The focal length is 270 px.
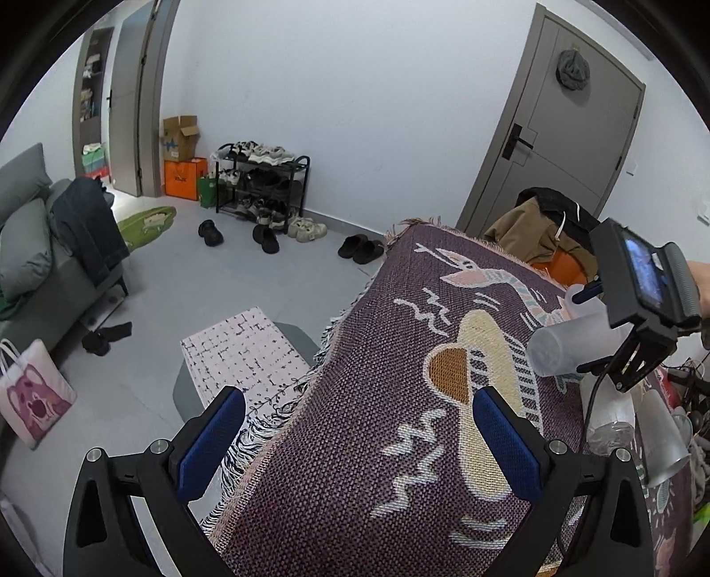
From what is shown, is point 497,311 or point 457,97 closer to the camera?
point 497,311

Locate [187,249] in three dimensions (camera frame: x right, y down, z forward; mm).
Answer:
(-1027, -356, 1392)

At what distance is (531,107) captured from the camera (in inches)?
38.72

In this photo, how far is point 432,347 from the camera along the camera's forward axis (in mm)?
255

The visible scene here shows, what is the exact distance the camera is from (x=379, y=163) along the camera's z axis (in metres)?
1.50

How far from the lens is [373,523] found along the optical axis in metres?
0.13

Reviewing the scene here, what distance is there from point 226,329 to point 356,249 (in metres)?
1.23

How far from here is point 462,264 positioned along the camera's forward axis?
397 mm

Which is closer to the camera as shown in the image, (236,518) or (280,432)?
(236,518)

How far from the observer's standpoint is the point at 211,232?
1424mm

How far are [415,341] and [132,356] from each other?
3.843ft

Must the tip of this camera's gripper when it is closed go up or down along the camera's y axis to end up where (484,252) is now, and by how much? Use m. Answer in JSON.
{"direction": "up", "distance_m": 0.137}

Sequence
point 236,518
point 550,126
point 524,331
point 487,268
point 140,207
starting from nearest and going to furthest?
point 236,518
point 524,331
point 487,268
point 550,126
point 140,207

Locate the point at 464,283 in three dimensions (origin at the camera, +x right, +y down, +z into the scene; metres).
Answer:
(0.148, -0.034, 0.356)

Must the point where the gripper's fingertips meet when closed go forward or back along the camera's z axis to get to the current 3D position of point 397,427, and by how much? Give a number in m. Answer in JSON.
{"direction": "forward", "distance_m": 0.057}

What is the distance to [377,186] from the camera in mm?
1598

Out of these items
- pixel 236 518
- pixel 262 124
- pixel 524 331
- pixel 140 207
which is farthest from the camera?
pixel 140 207

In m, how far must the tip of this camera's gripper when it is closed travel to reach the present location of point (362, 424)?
0.07

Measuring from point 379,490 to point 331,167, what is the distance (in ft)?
5.81

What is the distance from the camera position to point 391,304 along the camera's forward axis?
0.29 m

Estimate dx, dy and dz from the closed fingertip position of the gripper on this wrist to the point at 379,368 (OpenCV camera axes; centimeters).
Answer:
(1.8, 1.5, 9.1)

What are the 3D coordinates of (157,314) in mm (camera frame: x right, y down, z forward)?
(-930, 31, 1024)

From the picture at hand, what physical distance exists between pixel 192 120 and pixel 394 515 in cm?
248.5

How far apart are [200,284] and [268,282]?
36.6 centimetres

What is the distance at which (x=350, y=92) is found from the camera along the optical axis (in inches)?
48.53

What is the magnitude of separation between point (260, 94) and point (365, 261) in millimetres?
1370

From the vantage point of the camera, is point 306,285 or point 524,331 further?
point 306,285
